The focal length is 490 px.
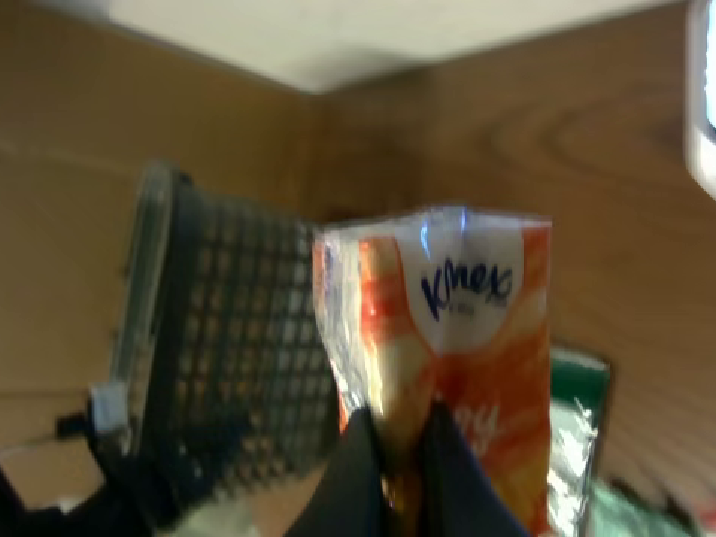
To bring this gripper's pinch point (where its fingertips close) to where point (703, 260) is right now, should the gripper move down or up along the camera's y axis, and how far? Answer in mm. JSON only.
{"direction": "up", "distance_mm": 40}

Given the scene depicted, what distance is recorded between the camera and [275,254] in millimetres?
561

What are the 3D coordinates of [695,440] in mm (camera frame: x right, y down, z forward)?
(223, 114, 302)

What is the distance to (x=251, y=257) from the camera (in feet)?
1.778

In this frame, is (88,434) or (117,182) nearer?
(88,434)

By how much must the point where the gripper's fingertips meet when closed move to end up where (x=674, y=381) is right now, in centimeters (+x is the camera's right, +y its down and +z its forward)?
(21.2, 4.3, 22.3)

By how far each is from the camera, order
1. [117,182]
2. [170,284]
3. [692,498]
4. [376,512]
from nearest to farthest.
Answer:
[376,512], [692,498], [170,284], [117,182]

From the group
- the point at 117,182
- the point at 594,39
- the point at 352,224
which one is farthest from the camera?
the point at 117,182

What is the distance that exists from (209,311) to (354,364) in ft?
1.469

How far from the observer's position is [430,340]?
0.288 feet

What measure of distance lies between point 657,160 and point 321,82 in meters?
0.641

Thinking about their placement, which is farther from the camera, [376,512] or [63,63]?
[63,63]

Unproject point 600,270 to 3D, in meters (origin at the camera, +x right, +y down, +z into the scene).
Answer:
(0.195, 0.002, 0.376)

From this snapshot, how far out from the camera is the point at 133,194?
831mm

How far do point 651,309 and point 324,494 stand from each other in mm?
351

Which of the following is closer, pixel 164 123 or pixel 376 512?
pixel 376 512

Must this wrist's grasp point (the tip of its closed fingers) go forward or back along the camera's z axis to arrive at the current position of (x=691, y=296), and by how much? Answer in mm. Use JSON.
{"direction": "forward", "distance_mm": 220}

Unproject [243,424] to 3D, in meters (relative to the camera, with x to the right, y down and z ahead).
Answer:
(-0.131, 0.180, 0.569)

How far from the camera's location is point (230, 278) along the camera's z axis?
52.8 centimetres

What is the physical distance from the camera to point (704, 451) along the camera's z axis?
29.6cm

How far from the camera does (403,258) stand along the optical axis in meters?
0.085

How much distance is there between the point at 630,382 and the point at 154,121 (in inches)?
31.47

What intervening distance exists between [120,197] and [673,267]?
79.7 centimetres

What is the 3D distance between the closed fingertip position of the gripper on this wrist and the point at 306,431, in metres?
0.564

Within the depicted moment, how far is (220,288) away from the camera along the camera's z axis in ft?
1.710

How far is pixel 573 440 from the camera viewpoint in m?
0.367

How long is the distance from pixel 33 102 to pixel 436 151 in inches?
24.01
